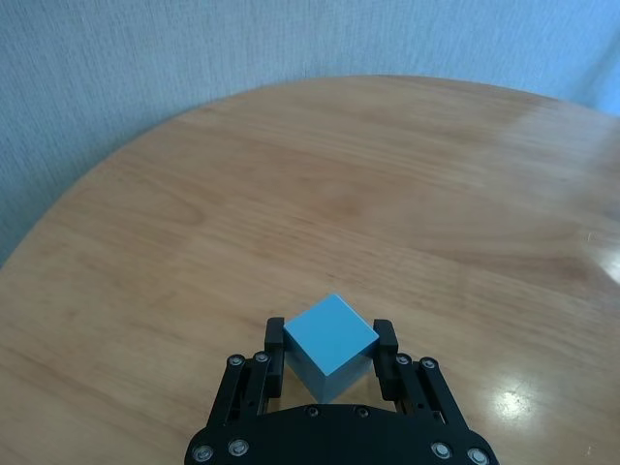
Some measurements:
the surface at x=233, y=445 vs the surface at x=303, y=289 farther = surface at x=303, y=289
the surface at x=338, y=251 depth value (inches) = 9.5
more remote of the surface at x=194, y=262 and the surface at x=483, y=14 = surface at x=483, y=14
